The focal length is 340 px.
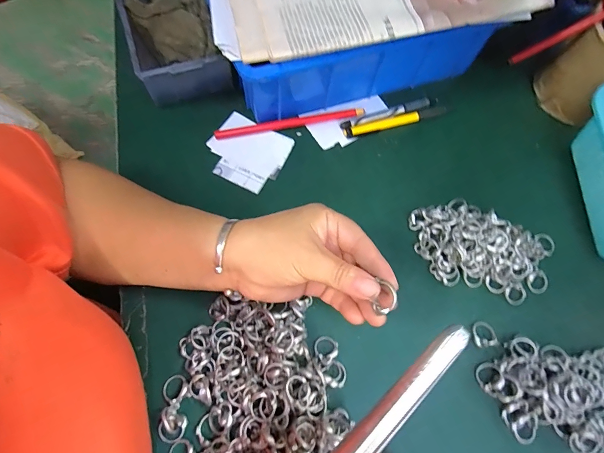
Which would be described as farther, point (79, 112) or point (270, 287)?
point (79, 112)

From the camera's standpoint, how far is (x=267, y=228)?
0.235 metres

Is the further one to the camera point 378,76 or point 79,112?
point 79,112

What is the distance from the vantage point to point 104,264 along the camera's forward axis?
10.39 inches

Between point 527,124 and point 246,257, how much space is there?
1.251ft

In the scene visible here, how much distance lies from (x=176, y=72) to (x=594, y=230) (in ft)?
1.486

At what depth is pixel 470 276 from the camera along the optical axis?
0.327 m

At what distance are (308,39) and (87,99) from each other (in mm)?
1440

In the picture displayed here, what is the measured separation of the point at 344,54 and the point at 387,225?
168 mm

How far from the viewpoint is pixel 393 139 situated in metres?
0.384

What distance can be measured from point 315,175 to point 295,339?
0.558ft

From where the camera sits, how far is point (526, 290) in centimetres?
33.2

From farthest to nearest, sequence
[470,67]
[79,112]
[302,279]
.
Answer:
[79,112], [470,67], [302,279]

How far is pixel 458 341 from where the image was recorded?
0.168 meters

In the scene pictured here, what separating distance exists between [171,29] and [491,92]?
375mm

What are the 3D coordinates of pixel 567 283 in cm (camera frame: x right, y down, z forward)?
(26.5, 5.6, 34.0)

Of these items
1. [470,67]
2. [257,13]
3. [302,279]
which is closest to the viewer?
[302,279]

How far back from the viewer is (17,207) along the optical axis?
0.203 metres

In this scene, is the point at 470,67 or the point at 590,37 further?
the point at 470,67

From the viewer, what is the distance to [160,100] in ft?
1.221

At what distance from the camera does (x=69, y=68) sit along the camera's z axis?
59.72 inches

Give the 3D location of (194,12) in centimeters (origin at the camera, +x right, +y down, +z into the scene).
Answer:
(-11.1, -22.1, 35.2)

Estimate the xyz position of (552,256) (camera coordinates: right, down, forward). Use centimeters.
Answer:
(25.6, 3.1, 34.8)
